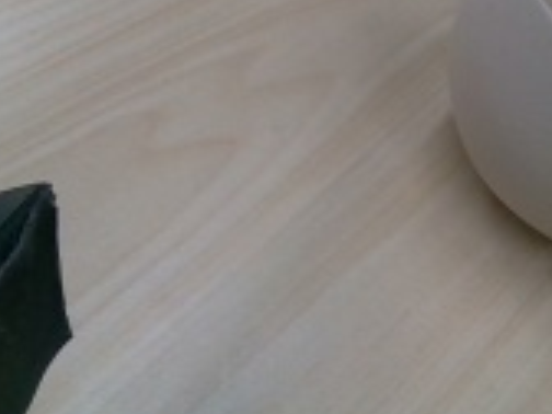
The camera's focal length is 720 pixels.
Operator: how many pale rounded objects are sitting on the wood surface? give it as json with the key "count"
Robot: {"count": 1}
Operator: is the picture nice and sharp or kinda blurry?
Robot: it's kinda blurry, with soft edges and not much fine detail.
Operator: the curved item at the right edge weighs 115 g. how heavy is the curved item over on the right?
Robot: it weighs 115 g.
Operator: Quick one: depth of the spot at (50, 87)?
Robot: About 20.1 cm.
Operator: Let me know the depth of the spot at (540, 133).
Robot: About 15.5 cm.
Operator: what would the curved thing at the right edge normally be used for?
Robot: it looks like a cup or bowl, so it'd normally hold drinks or food.
